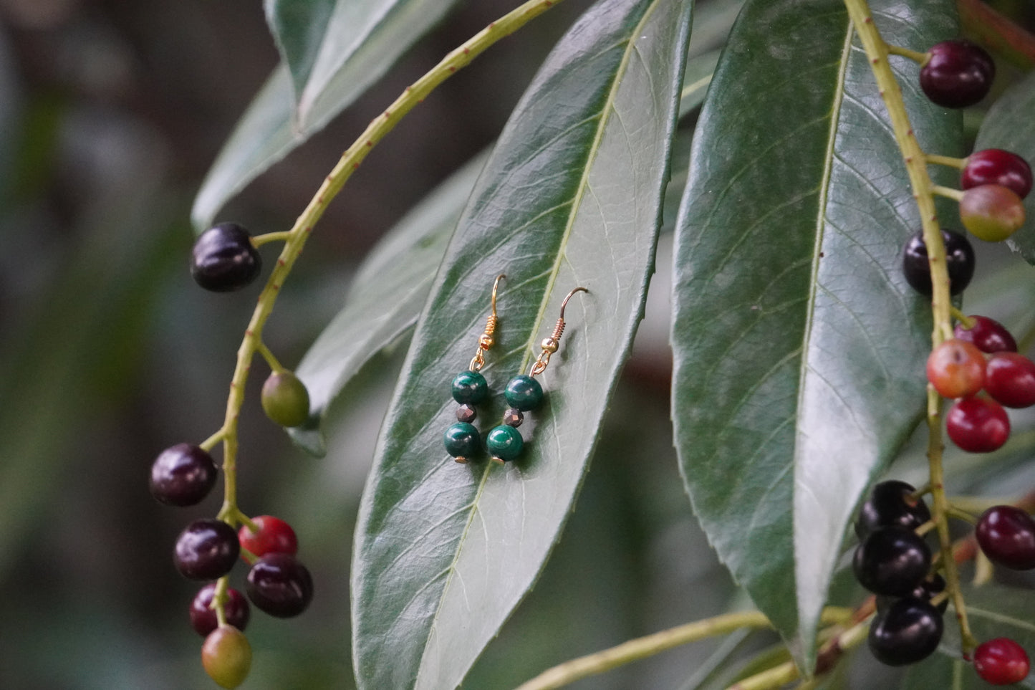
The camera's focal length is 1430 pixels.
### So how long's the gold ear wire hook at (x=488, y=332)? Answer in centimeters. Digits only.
1.8

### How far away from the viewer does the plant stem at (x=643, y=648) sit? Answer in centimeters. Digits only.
29.0

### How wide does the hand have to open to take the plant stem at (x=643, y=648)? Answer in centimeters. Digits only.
0.4

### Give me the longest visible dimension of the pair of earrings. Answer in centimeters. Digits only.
3.6

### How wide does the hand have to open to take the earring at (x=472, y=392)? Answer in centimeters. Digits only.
0.6

